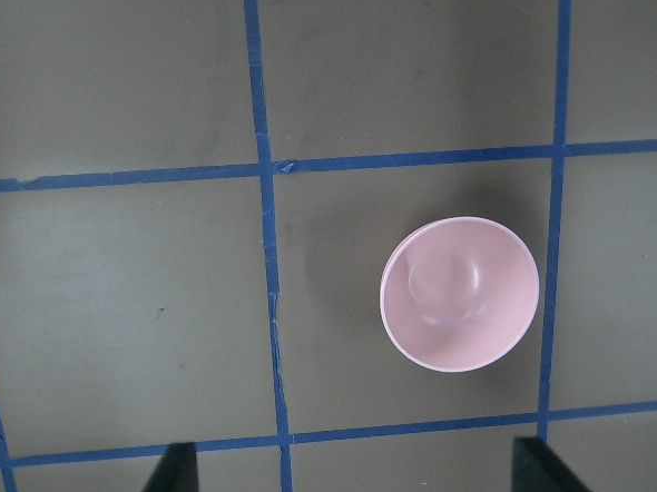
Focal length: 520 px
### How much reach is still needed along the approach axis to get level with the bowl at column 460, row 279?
Around 273 mm to go.

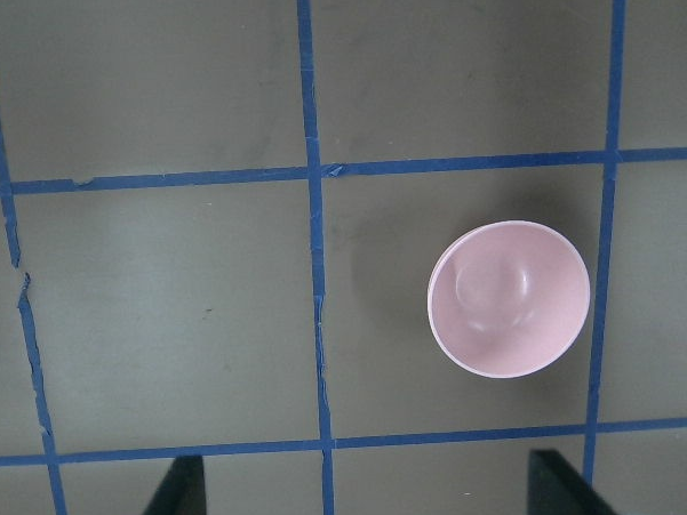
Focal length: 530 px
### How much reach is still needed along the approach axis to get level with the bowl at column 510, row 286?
Around 280 mm to go.

